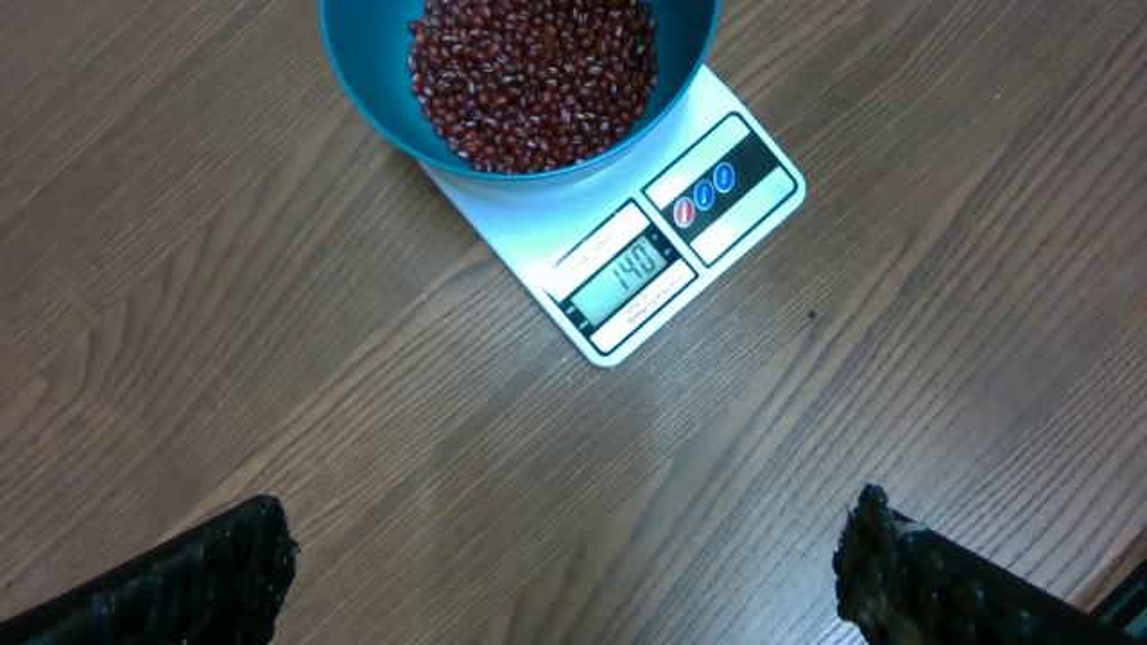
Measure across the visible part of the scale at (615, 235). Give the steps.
Real size ≈ 15.2 cm
Edge pixels: (514, 272), (728, 89)
Apparent size = √((728 - 514)² + (272 - 89)²) = 282 px
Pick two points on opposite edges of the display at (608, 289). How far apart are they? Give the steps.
Real size ≈ 5.3 cm
Edge pixels: (581, 313), (656, 249)
Apparent size = √((656 - 581)² + (313 - 249)²) = 99 px
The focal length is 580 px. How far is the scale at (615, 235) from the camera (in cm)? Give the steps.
Distance = focal length × real size / apparent size = 580 × 15.2 / 282 = 31.3 cm
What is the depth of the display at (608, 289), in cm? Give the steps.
Distance = focal length × real size / apparent size = 580 × 5.3 / 99 = 31.1 cm
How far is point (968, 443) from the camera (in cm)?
31.3
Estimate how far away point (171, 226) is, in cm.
34.8
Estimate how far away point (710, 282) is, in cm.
31.4
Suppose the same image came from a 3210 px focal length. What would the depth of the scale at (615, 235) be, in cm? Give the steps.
Distance = focal length × real size / apparent size = 3210 × 15.2 / 282 = 173.0 cm
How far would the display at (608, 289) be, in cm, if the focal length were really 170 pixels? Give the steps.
Distance = focal length × real size / apparent size = 170 × 5.3 / 99 = 9.1 cm
